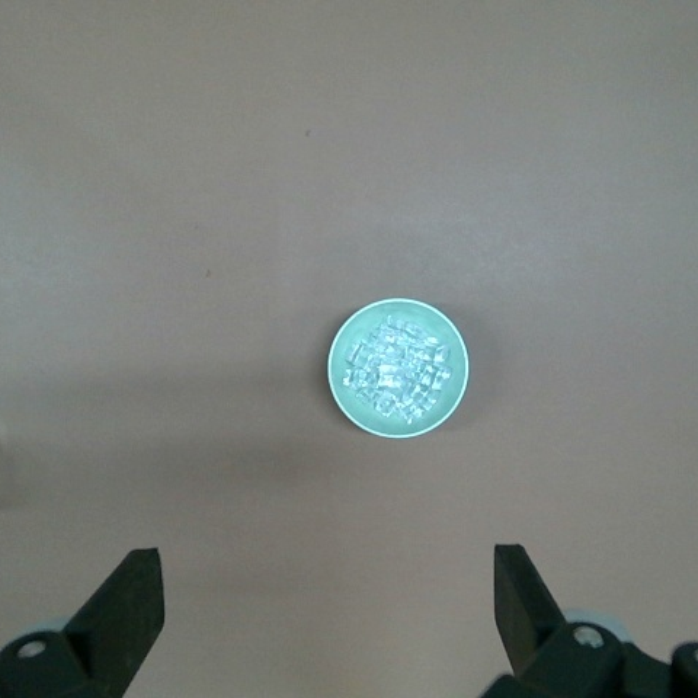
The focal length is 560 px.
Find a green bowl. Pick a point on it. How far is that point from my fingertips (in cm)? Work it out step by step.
Where the fingertips would meet: at (328, 556), depth ≈ 16.4 cm
Green bowl: at (412, 311), depth ≈ 55.8 cm
Ahead = object depth - fingertip depth = 55.8 - 16.4 = 39.4 cm
Right of the fingertips ≈ 5.7 cm
Down from the fingertips ≈ -9.9 cm
Straight-line distance = √(ahead² + right² + down²) = √(39.4² + 5.7² + (-9.9)²) = 41.0 cm
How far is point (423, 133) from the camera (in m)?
0.57
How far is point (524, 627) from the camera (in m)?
0.12
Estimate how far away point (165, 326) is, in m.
0.59
